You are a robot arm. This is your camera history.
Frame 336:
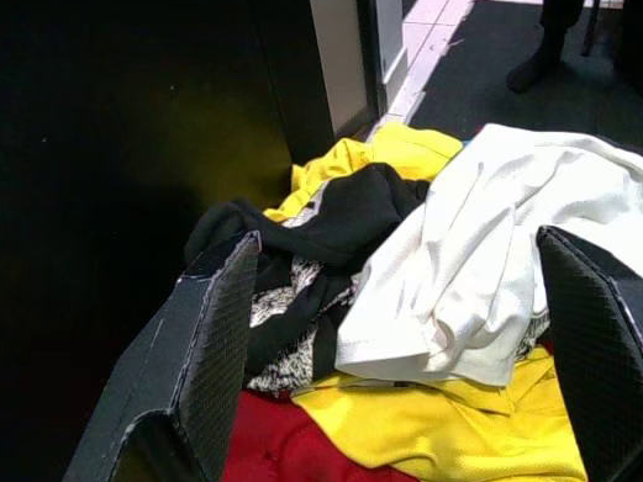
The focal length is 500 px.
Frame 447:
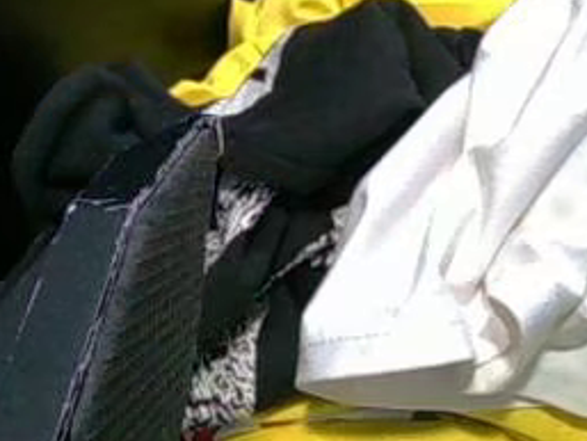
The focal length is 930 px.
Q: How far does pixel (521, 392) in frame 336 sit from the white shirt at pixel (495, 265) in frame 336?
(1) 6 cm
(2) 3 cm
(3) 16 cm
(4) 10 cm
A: (4) 10 cm
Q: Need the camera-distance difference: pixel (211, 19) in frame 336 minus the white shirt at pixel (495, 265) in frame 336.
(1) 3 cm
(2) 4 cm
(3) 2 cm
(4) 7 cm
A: (4) 7 cm
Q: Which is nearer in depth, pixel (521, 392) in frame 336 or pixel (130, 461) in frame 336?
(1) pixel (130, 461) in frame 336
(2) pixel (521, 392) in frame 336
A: (1) pixel (130, 461) in frame 336
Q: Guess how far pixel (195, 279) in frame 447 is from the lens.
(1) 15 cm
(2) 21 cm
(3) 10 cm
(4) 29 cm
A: (3) 10 cm
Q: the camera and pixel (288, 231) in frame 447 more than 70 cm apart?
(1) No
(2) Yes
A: (1) No
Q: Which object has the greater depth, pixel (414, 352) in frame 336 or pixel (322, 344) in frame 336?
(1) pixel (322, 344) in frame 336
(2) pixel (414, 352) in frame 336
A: (1) pixel (322, 344) in frame 336
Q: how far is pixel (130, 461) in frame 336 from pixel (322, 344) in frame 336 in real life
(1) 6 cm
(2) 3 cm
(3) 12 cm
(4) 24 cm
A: (4) 24 cm
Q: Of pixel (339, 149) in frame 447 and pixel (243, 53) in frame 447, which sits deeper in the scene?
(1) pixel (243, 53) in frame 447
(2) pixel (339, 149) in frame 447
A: (1) pixel (243, 53) in frame 447
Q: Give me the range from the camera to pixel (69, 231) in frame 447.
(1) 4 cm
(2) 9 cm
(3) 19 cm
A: (2) 9 cm
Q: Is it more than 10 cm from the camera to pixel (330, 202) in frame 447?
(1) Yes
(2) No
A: (1) Yes
